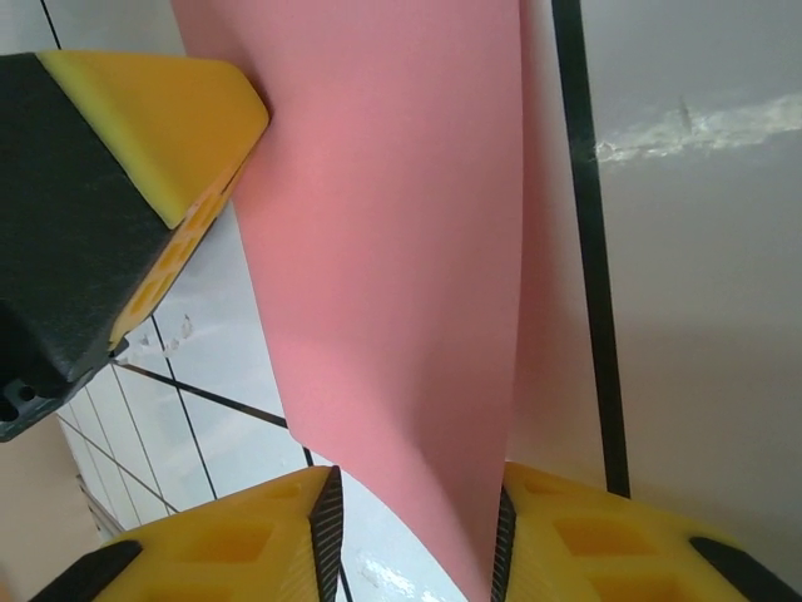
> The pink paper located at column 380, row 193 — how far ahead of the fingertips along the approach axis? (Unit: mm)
The forward offset of the pink paper located at column 380, row 193 from the gripper's fingertips along the gripper's axis is 30mm.
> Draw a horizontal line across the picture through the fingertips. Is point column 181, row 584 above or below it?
Point column 181, row 584 appears below the fingertips in the picture.
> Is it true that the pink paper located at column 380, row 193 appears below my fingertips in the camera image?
No.
